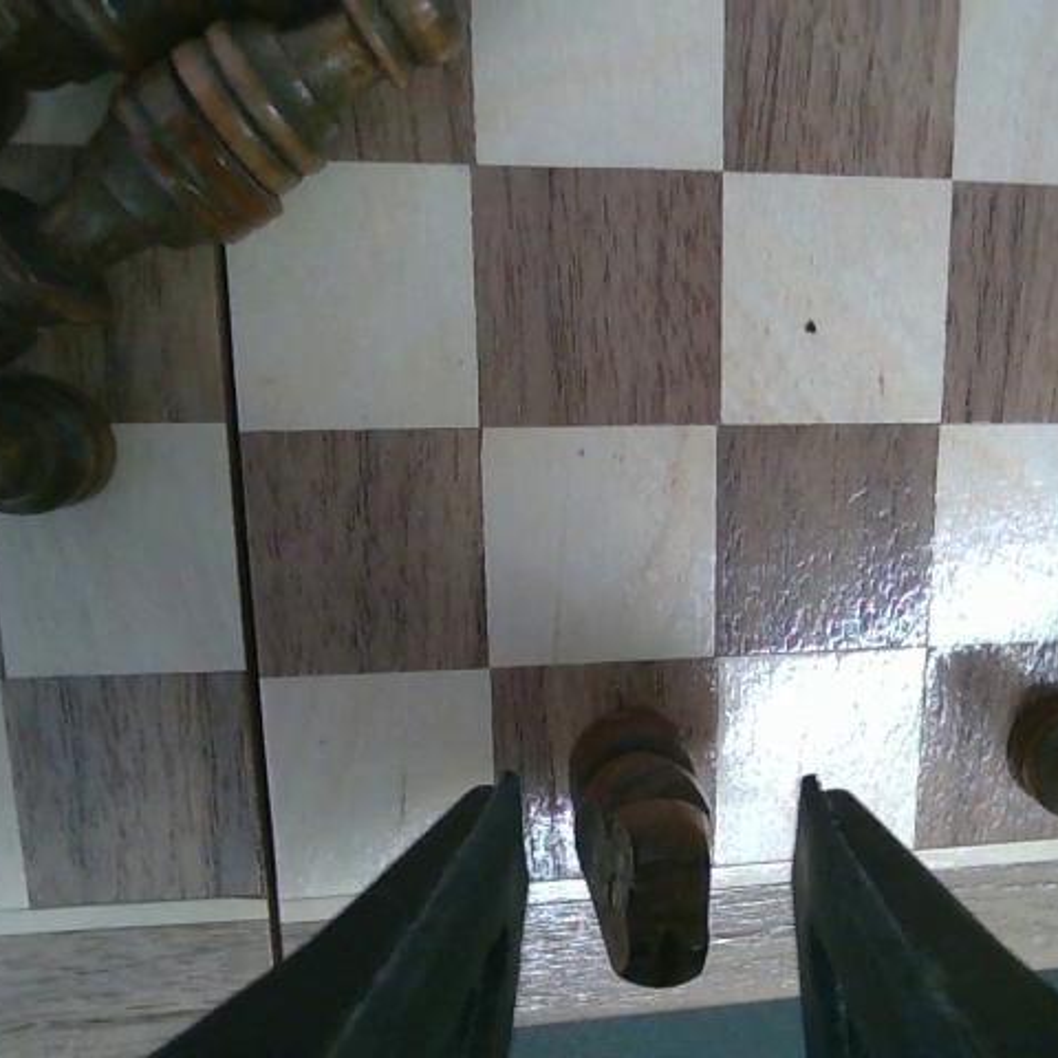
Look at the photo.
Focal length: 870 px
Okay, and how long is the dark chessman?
~3.4 centimeters.
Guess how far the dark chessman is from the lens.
~9.4 centimeters.
